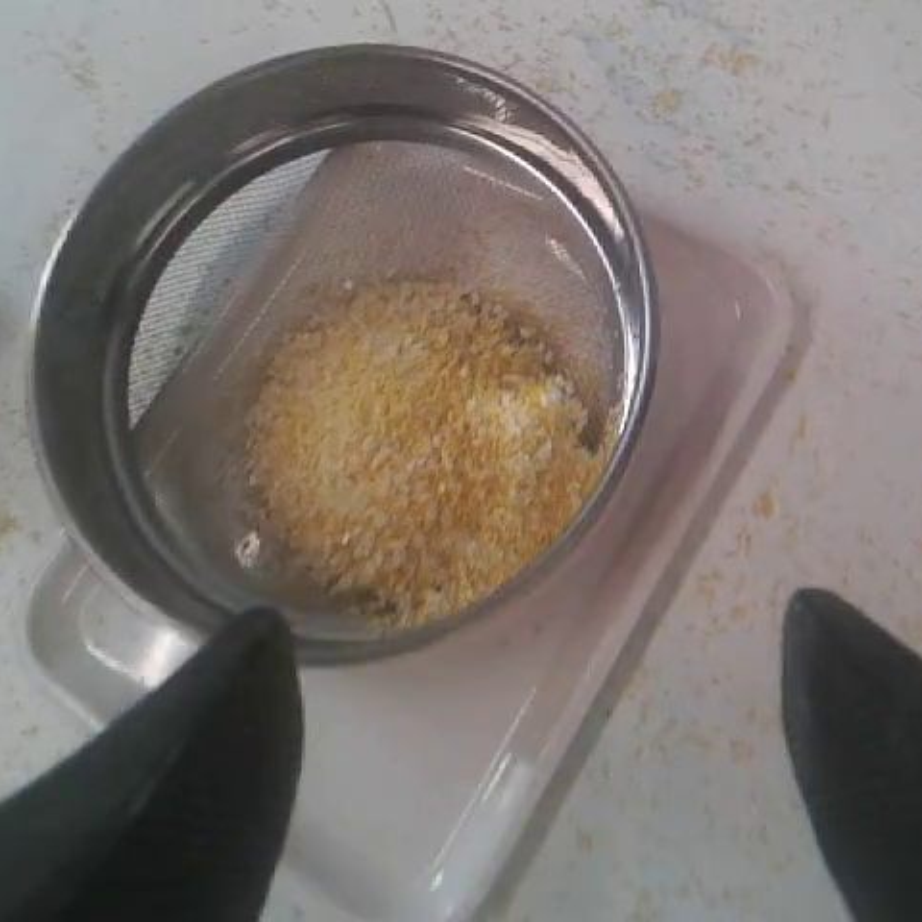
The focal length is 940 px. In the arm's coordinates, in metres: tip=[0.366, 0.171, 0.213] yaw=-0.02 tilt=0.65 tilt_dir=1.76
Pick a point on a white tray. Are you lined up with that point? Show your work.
White tray: at (436, 744)
Going straight down, the gripper lands at: (602, 694)
Offset right in the image ≈ -0.055 m
Offset up in the image ≈ -0.016 m
Image right, in the arm's axes = (cos(yaw), sin(yaw)) = (cos(-0.02), sin(-0.02)) = (1.000, -0.020)
Image up, in the arm's axes = (-sin(yaw), cos(yaw)) = (0.020, 1.000)
Move = offset right × image right + offset up × image up = -0.055 × (1.000, -0.020) + (-0.016) × (0.020, 1.000) = (-0.055, -0.015) m
Target = tip + move = (0.366, 0.171) + (-0.055, -0.015) = (0.311, 0.156) m
Length of the move = √((-0.055)² + (-0.015)²) = 0.057 m
Lined up (within 0.02 m)? 0.057 ≥ 0.02, so no
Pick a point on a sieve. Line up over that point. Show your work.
Sieve: at (325, 171)
Going straight down, the gripper lands at: (602, 694)
Offset right in the image ≈ -0.105 m
Offset up in the image ≈ 0.195 m
Image right, in the arm's axes = (cos(yaw), sin(yaw)) = (cos(-0.02), sin(-0.02)) = (1.000, -0.020)
Image up, in the arm's axes = (-sin(yaw), cos(yaw)) = (0.020, 1.000)
Move = offset right × image right + offset up × image up = -0.105 × (1.000, -0.020) + 0.195 × (0.020, 1.000) = (-0.101, 0.197) m
Target = tip + move = (0.366, 0.171) + (-0.101, 0.197) = (0.265, 0.368) m
Length of the move = √((-0.101)² + 0.197²) = 0.221 m
Already lined up (within 0.02 m)? 0.221 ≥ 0.02, so no
